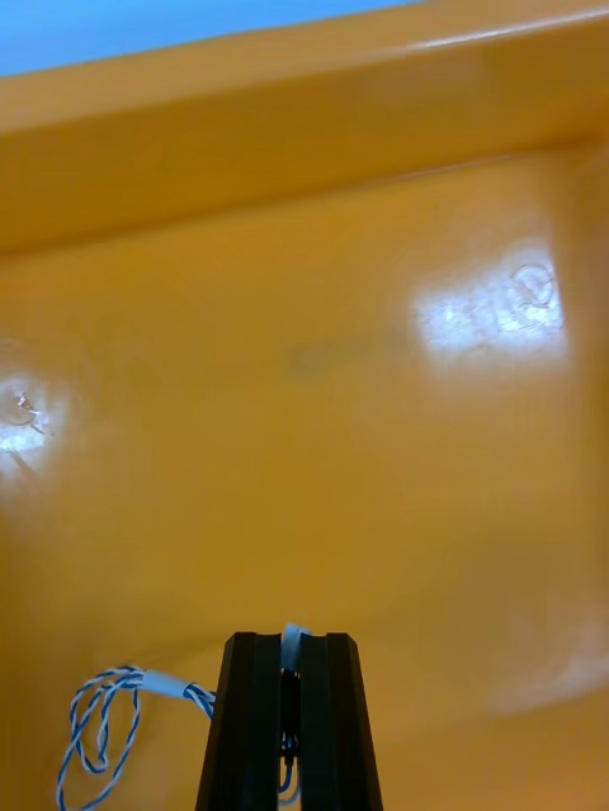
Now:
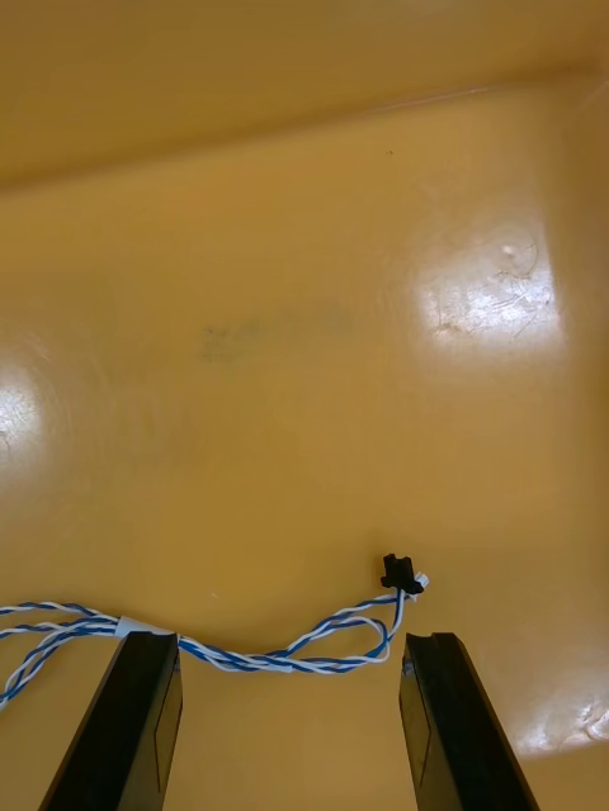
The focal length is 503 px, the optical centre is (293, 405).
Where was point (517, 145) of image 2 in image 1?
[534, 201]
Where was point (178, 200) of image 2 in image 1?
[266, 246]
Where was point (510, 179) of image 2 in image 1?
[530, 228]
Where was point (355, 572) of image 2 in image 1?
[412, 546]
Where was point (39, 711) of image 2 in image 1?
[155, 665]
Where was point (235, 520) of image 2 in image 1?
[315, 504]
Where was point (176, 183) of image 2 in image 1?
[265, 231]
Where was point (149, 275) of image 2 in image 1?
[243, 306]
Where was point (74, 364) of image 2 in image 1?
[182, 378]
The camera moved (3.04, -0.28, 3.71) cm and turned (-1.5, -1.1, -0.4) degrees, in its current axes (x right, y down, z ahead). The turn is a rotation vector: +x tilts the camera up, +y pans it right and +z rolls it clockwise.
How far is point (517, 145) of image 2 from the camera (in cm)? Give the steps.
Match in image 1: (534, 201)
Lens distortion: small
Without the rotation = (534, 201) rotated by (1.5, 1.1, 0.4) degrees = (550, 185)
Parallax in y = 185 - 145 = 40 px
Pixels from centre = 185 - 405 = -220 px
Depth = (focal length × move down - pixels from centre × move ahead) / parallax = (503 × (-0.28) - (-220) × 3.71) / 40 = (-140.84 - (-816.2)) / 40 = 675.36 / 40 = 16.9 cm
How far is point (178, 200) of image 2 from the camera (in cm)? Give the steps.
Match in image 1: (266, 246)
Lens distortion: small
Without the rotation = (266, 246) rotated by (1.5, 1.1, 0.4) degrees = (277, 231)
Parallax in x = 277 - 178 = 99 px
Pixels from centre = 277 - 293 = -16 px
Depth = (focal length × move right - pixels from centre × move ahead) / parallax = (503 × 3.04 - (-16) × 3.71) / 99 = (1529.12 - (-59.36)) / 99 = 1588.48 / 99 = 16.0 cm
